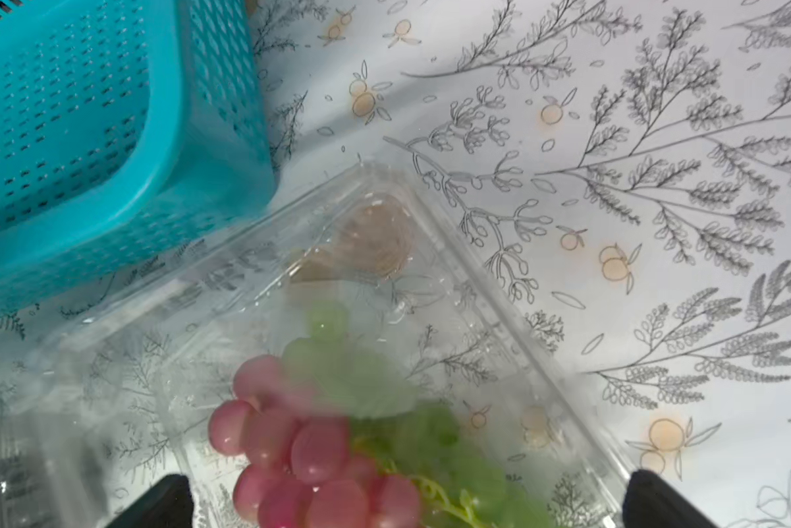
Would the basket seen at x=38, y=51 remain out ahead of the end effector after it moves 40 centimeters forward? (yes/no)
no

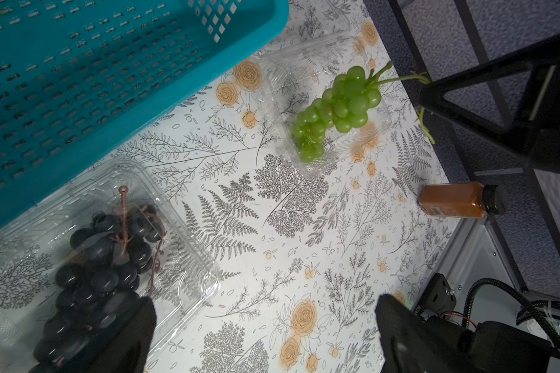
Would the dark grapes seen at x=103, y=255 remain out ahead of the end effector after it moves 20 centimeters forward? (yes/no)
no

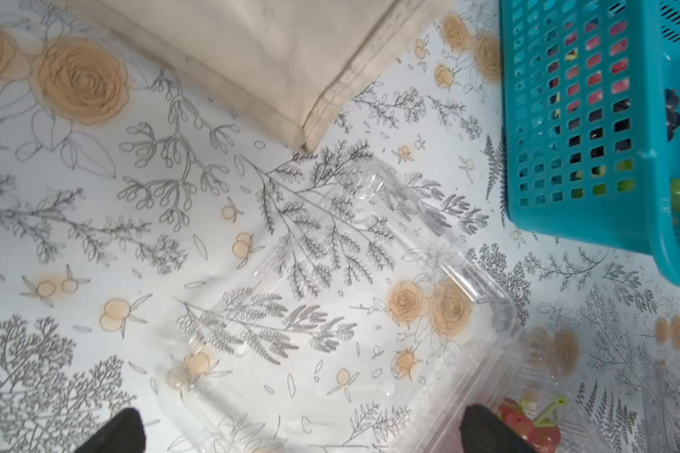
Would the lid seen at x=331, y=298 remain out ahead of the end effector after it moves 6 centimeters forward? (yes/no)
yes

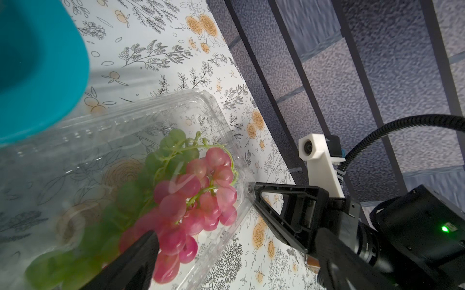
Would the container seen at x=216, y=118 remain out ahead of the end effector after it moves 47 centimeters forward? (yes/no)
no

